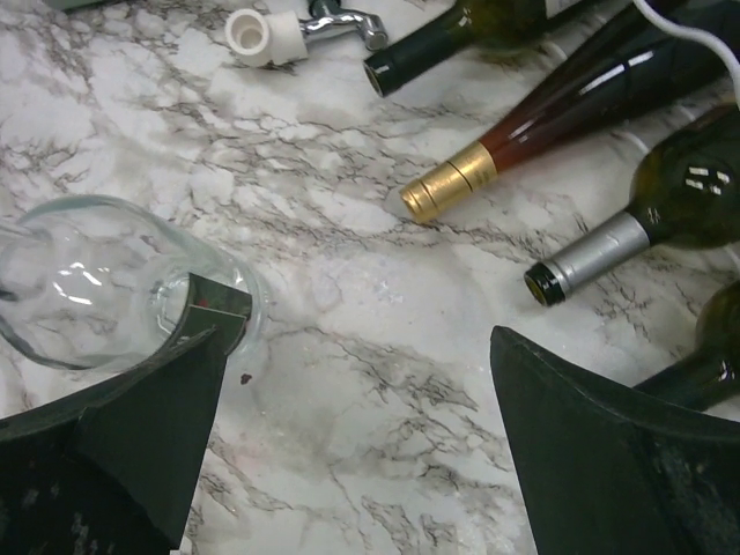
Does the wine bottle @ x=502, y=23 show up to the left of the hand in the frame? Nope
Would the gripper be described as being to the right of the white cap @ x=263, y=39? Yep
gripper goes 0.5 m forward, fingertips past the wine bottle @ x=502, y=23? Yep
